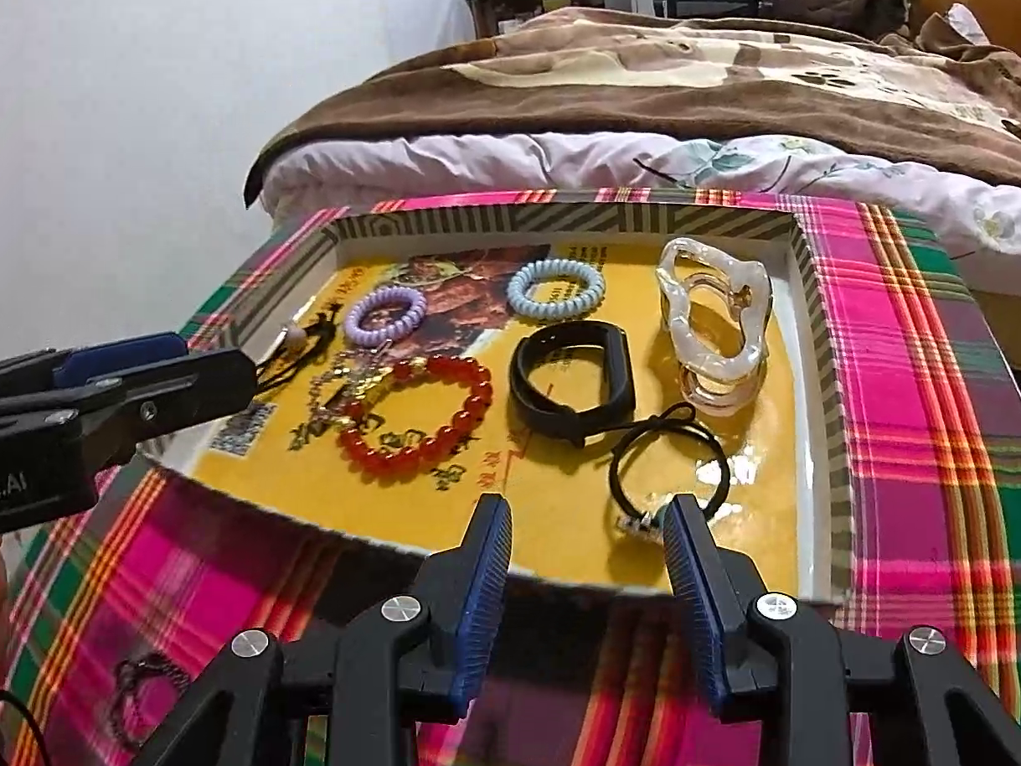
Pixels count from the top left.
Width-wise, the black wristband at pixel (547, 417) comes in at 5cm.
